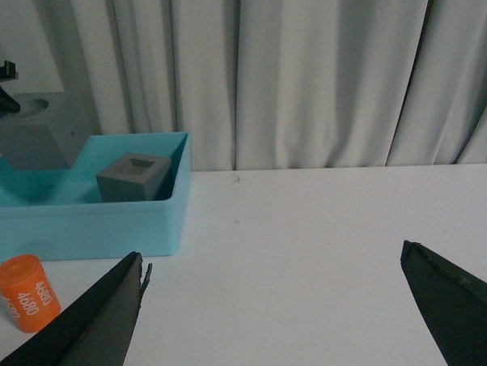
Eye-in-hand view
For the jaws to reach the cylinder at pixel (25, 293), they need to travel 23 cm left, 20 cm down and 16 cm forward.
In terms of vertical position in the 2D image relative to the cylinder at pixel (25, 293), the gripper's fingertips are further up.
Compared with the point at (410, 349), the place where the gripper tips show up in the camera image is higher.
